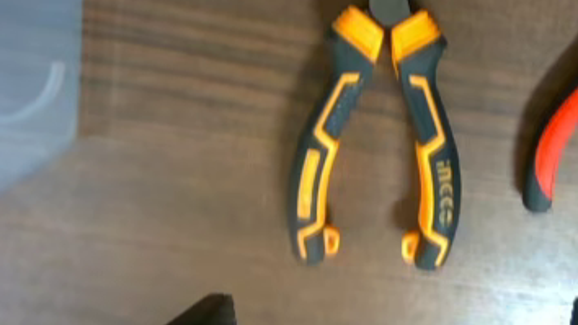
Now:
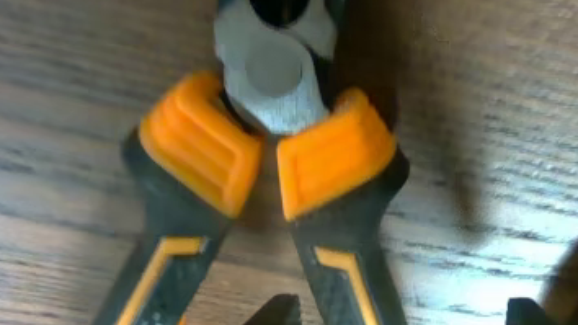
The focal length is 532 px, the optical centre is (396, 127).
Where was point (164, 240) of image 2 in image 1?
[342, 75]
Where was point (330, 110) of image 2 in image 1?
[413, 14]
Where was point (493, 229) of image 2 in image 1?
[490, 84]
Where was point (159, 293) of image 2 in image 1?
[338, 103]
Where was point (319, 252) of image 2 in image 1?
[410, 77]
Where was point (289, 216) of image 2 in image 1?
[399, 59]
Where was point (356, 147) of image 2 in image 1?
[426, 29]
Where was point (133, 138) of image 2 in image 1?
[330, 30]
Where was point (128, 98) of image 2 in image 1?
[315, 25]
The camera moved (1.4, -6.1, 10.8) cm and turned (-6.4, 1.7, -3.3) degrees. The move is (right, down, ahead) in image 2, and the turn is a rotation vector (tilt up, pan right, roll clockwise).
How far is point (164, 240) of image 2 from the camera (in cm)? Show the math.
Same point in image 1: (342, 75)
Lens distortion: small
Corrected for the turn = (342, 75) rotated by (6.4, -1.7, 3.3) degrees = (330, 10)
Parallax in y = 10 - 240 = -230 px
Pixels from centre = 10 - 127 = -117 px
Depth = (focal length * move down - pixels from centre * move ahead) / parallax = (532 * (-6.1) - (-117) * 10.8) / (-230) = (-3245.2 - (-1263.6)) / (-230) = -1981.6 / (-230) = 8.6 cm
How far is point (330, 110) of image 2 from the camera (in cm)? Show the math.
Same point in image 1: (413, 14)
Lens distortion: small
Corrected for the turn = (413, 14) rotated by (6.4, -1.7, 3.3) degrees = (406, -49)
Parallax in y = -49 - 110 = -159 px
Pixels from centre = -49 - 127 = -176 px
Depth = (focal length * move down - pixels from centre * move ahead) / parallax = (532 * (-6.1) - (-176) * 10.8) / (-159) = (-3245.2 - (-1900.8)) / (-159) = -1344.4 / (-159) = 8.5 cm
